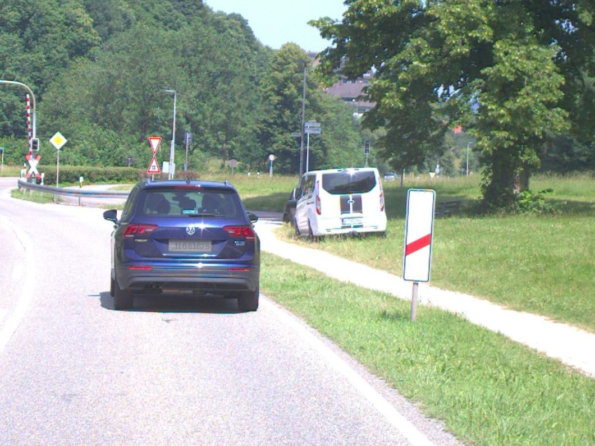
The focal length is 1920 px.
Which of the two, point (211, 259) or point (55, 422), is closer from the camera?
point (55, 422)

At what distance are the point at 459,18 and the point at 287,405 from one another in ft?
153

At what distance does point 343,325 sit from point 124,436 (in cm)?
947

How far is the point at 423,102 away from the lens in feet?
202

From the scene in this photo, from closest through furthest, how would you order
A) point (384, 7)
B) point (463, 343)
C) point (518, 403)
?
point (518, 403) < point (463, 343) < point (384, 7)

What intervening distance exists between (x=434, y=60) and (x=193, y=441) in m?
48.4

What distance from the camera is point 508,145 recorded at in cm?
5780

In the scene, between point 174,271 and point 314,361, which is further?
point 174,271

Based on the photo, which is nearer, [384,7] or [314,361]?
[314,361]

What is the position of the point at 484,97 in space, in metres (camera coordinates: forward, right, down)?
(59.41, 5.74, -3.84)

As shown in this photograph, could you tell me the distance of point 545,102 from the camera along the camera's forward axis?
5729 centimetres

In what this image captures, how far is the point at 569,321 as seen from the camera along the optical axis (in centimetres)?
2434

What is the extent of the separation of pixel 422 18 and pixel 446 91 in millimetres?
3073

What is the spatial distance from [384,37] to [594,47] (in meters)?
7.63

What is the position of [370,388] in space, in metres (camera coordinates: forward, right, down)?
(15.10, 0.57, 1.29)

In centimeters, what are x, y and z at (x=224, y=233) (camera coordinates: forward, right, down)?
(2270, -86, 13)

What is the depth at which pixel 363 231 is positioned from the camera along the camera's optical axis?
49.6 m

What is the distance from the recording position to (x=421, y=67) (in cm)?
6181

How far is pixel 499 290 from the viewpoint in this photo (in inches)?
1176

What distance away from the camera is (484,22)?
58.7 meters

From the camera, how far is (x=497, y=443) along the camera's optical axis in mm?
11735

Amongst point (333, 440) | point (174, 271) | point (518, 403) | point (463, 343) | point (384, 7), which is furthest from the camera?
point (384, 7)

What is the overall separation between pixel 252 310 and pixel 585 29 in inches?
1754
